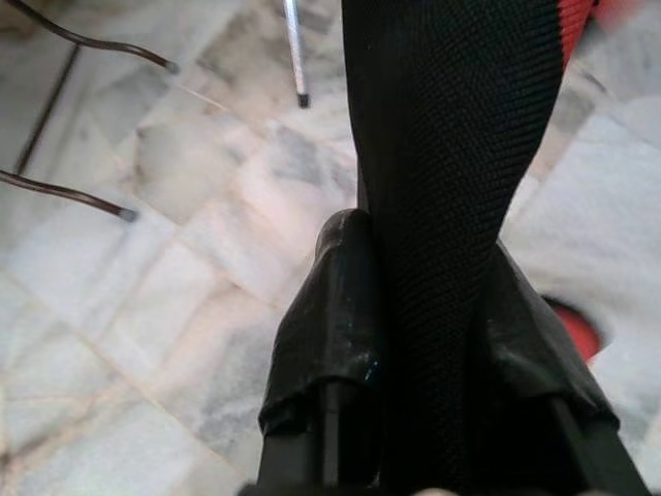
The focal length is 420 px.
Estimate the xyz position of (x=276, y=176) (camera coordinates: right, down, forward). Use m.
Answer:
(-0.118, -0.153, 0.915)

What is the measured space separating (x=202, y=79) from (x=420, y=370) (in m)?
1.185

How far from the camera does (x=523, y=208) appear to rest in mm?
796

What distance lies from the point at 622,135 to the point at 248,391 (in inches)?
34.95

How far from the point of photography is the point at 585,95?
90.1 cm

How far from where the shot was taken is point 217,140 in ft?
3.238

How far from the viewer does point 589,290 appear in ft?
2.322

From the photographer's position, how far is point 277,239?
844 mm

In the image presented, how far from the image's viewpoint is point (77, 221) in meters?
0.934

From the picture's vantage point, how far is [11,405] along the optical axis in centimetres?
78.2

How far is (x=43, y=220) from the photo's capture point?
3.112 feet

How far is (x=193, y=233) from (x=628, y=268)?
825 millimetres

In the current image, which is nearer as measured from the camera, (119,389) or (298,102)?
(119,389)

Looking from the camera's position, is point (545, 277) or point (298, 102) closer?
point (545, 277)

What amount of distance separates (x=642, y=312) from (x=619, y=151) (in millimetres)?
340

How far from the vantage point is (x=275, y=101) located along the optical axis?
1.017 meters

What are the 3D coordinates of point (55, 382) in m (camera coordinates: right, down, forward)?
(-0.522, 0.259, 0.787)

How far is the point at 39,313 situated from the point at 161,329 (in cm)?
27.9

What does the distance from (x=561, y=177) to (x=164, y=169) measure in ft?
2.809

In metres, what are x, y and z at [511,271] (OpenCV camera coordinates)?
(0.027, 0.004, 0.063)
